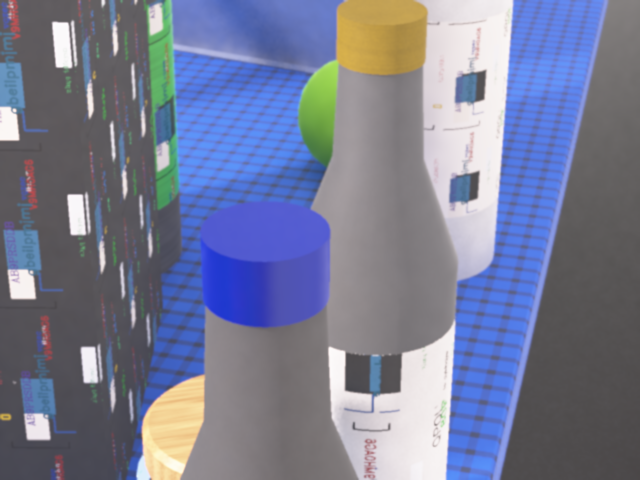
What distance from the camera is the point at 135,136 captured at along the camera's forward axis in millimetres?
624

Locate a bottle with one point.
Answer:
[387,252]

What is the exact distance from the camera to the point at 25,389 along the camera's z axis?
53.8 cm

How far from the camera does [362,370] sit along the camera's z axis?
490 millimetres

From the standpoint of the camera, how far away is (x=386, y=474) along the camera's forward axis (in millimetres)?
512

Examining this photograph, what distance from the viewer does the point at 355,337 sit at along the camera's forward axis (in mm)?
484

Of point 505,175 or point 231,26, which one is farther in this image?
point 231,26

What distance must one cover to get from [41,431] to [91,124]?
4.99 inches

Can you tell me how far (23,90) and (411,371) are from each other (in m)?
0.168

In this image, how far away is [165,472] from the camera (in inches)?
17.14

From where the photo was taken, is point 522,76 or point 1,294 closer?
point 1,294

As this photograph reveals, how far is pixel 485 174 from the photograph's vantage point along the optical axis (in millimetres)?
744

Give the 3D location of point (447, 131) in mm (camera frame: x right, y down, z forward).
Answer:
(66, -56, 720)

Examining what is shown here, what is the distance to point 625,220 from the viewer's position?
2440 mm

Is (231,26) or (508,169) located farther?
(231,26)

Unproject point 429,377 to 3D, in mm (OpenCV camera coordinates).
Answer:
(39, 50, 500)

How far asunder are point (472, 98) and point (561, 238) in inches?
66.89

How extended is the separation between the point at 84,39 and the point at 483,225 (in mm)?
325
